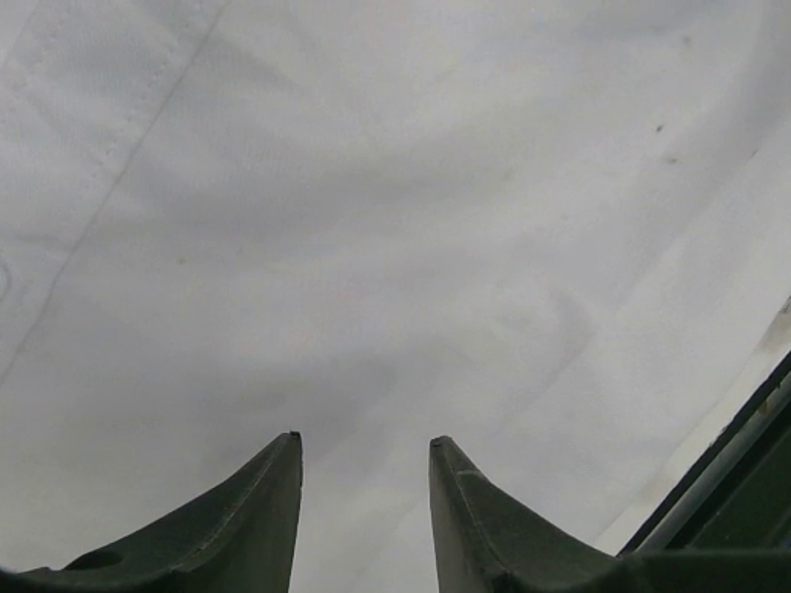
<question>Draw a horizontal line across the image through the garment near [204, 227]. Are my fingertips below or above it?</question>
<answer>below</answer>
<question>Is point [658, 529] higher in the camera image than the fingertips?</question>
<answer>no</answer>
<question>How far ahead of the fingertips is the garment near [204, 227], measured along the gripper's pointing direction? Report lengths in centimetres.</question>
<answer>4.4</answer>
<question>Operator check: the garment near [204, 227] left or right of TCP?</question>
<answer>left</answer>
